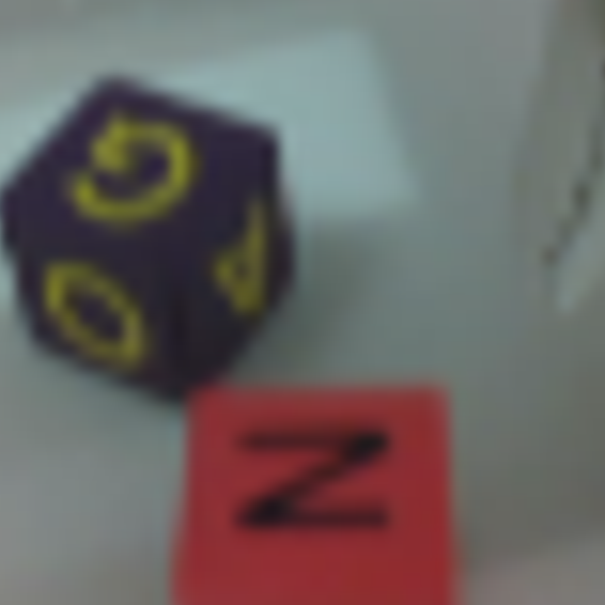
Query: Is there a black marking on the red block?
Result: Yes, there is
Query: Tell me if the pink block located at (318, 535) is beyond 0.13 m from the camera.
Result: yes
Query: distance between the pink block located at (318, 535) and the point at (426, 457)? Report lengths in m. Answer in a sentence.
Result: They're about 0.018 m apart.
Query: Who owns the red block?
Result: Can't tell from the photo
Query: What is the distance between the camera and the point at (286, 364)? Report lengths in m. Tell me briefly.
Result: Depth: 0.257 m.
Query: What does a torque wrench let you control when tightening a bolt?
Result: It lets you control how much torque is applied to the bolt.
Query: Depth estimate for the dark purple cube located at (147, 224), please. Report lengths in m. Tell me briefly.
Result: 0.231 m.
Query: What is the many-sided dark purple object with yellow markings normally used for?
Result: Rolling in games
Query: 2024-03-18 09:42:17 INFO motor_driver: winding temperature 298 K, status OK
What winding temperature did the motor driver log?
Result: The logged winding temperature was 298 K.
